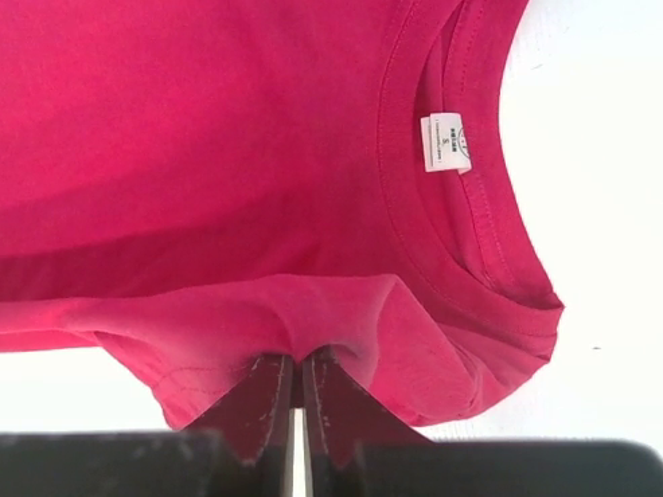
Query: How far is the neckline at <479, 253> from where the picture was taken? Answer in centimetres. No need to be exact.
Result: 27cm
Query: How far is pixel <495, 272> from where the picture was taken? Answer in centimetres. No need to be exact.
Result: 28cm
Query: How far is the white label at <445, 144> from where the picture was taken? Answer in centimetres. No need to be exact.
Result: 24cm
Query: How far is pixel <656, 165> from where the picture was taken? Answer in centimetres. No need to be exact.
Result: 26cm
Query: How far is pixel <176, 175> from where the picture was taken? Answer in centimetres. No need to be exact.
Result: 30cm
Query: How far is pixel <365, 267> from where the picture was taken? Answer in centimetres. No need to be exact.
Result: 28cm
